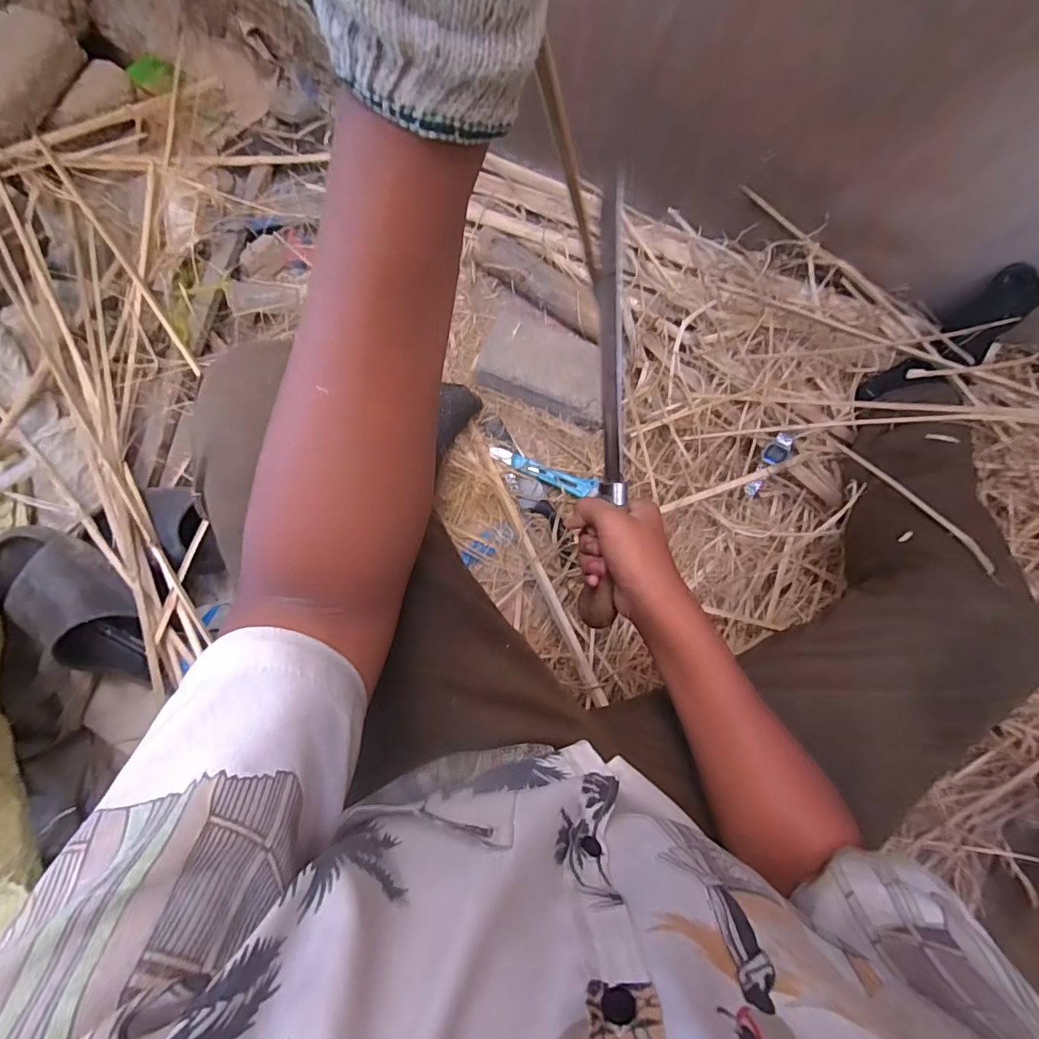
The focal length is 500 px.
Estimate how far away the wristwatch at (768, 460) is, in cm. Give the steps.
Opposite edges: (794, 435), (744, 490)
Physical span across the line of sight: about 10.5 cm
Span in pixels = sqrt((794 - 744)^2 + (490 - 435)^2) = 74 px
Distance = focal length * physical span / span in pixels = 500 * 10.5 / 74 = 70.9 cm
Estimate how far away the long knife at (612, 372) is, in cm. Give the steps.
Opposite edges: (621, 170), (600, 628)
Physical span across the line of sight: about 39.6 cm
Span in pixels = sqrt((621 - 600)^2 + (628 - 170)^2) = 458 px
Distance = focal length * physical span / span in pixels = 500 * 39.6 / 458 = 43.2 cm
